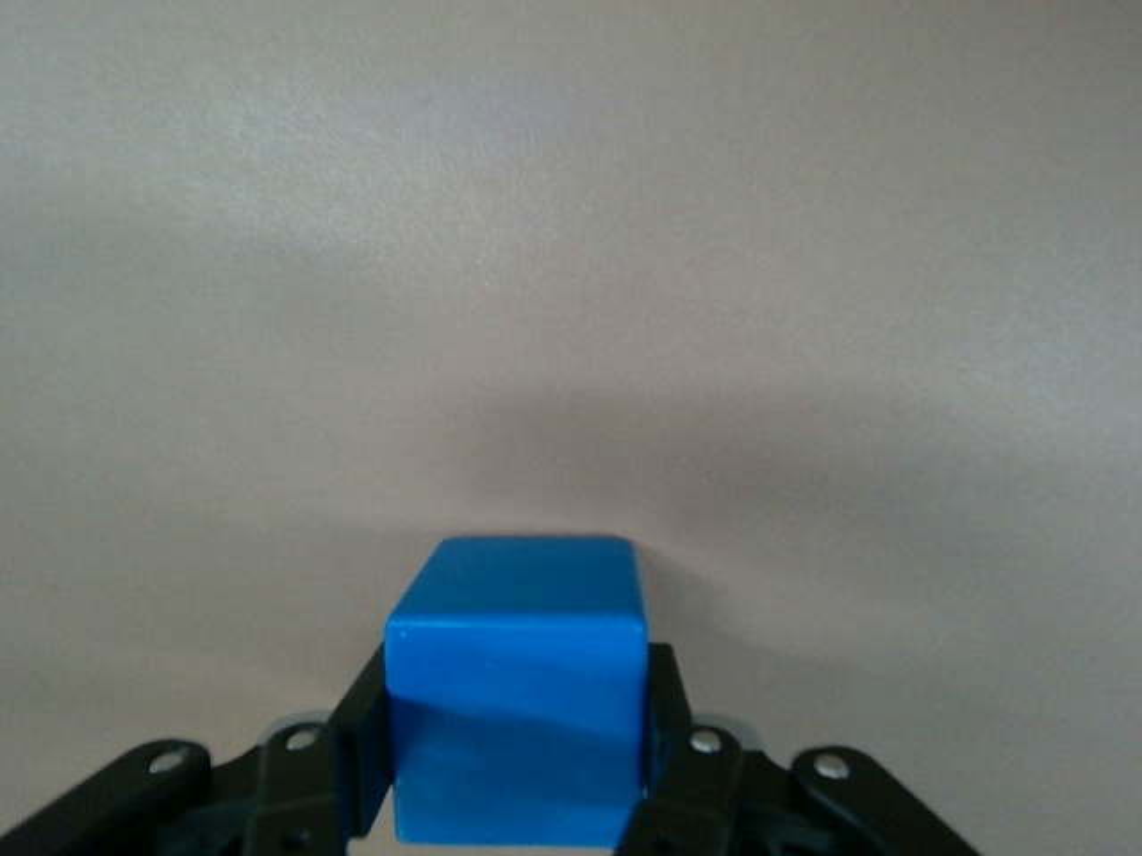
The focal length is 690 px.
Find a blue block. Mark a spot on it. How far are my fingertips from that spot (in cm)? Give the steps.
Where the fingertips would meet: at (530, 682), depth: about 16.4 cm
Blue block: at (518, 633), depth: about 12.9 cm
Ahead = object depth - fingertip depth = 12.9 - 16.4 = -3.5 cm
Right of the fingertips: about 0.0 cm
Down from the fingertips: about -2.2 cm
Distance = sqrt(ahead^2 + right^2 + down^2) = sqrt((-3.5)^2 + 0.0^2 + (-2.2)^2) = 4.1 cm
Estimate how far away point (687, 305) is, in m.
0.163
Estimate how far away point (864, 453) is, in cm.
16.8
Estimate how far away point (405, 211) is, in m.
0.162
